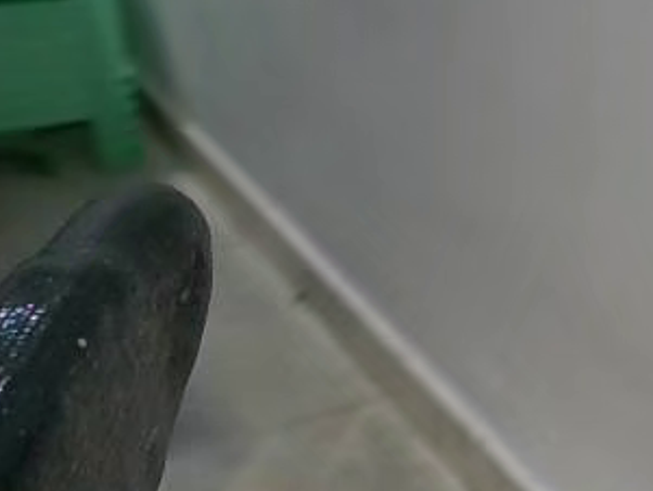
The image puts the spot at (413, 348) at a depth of 104 cm.
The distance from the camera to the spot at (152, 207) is 10 cm.
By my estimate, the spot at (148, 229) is 9 cm from the camera.
